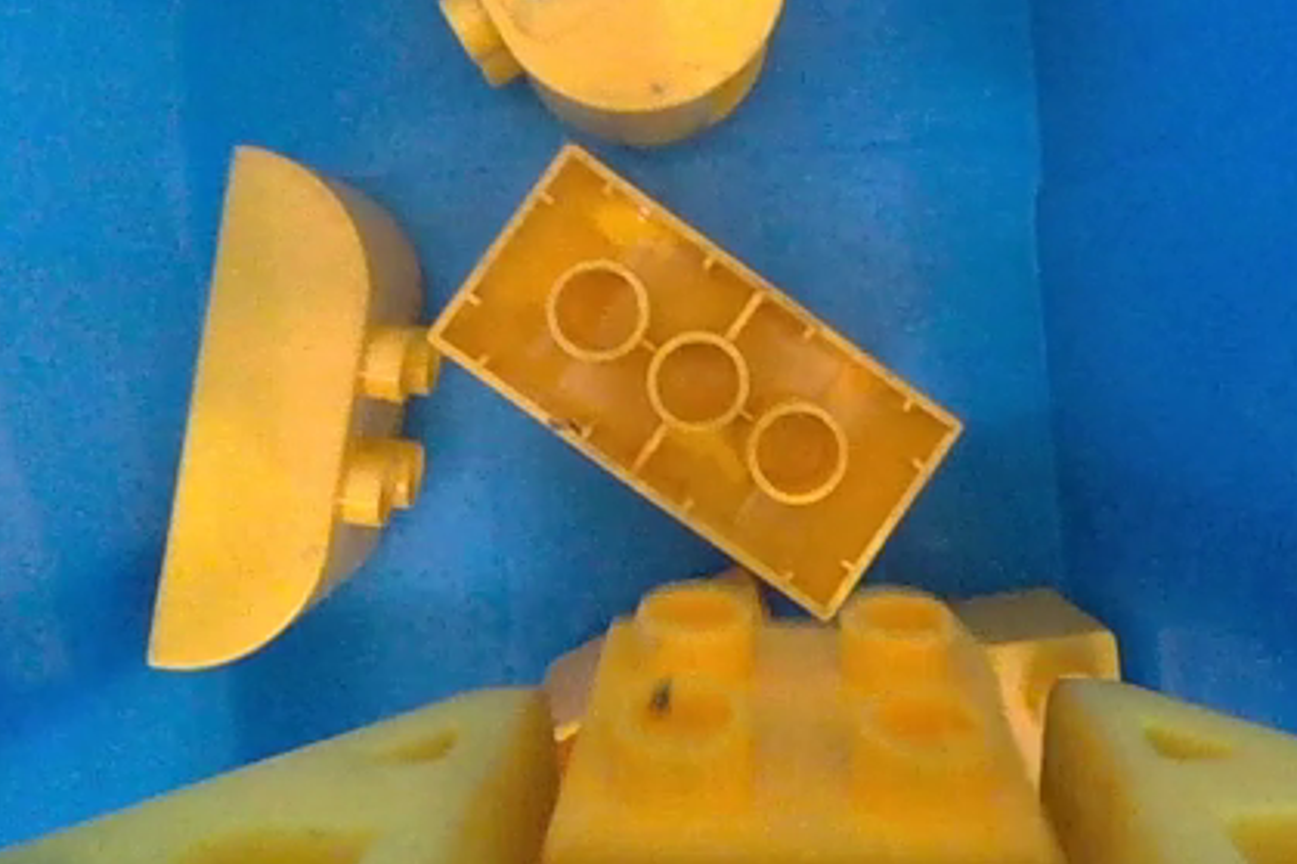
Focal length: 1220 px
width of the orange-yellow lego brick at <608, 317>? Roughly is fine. Approximately 32 mm.
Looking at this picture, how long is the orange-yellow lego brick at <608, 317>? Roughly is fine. Approximately 65 mm.
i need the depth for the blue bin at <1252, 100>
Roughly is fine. Approximately 115 mm.
